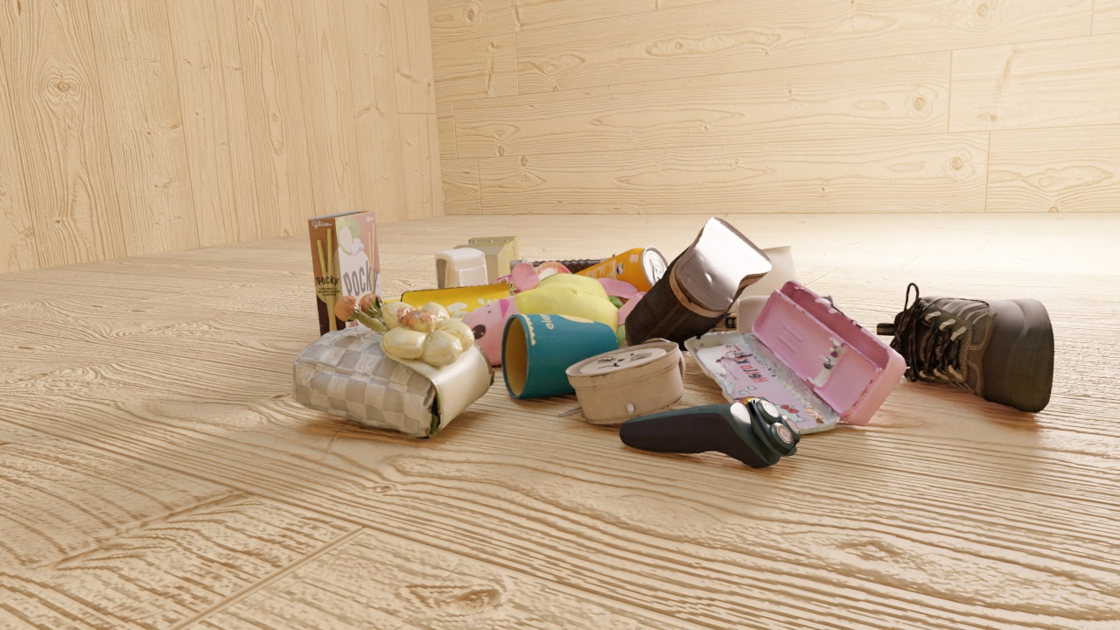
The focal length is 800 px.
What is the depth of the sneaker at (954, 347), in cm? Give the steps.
Opposite edges: (876, 333), (1054, 358)
Real size across the view ≈ 16.9 cm
Apparent size = √((1054 - 876)² + (358 - 333)²) = 180 px
Distance from the camera = focal length · real size / apparent size = 800 · 16.9 / 180 = 75.1 cm
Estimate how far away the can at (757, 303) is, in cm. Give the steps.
Opposite edges: (727, 326), (830, 296)
Real size across the view ≈ 12.7 cm
Apparent size = √((830 - 727)² + (326 - 296)²) = 107 px
Distance from the camera = focal length · real size / apparent size = 800 · 12.7 / 107 = 95.0 cm
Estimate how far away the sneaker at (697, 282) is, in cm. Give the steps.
Opposite edges: (732, 226), (627, 345)
Real size across the view ≈ 18.4 cm
Apparent size = √((732 - 627)² + (345 - 226)²) = 159 px
Distance from the camera = focal length · real size / apparent size = 800 · 18.4 / 159 = 92.6 cm
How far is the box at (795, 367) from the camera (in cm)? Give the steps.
Opposite edges: (686, 343), (905, 369)
Real size across the view ≈ 20.7 cm
Apparent size = √((905 - 686)² + (369 - 343)²) = 221 px
Distance from the camera = focal length · real size / apparent size = 800 · 20.7 / 221 = 74.9 cm
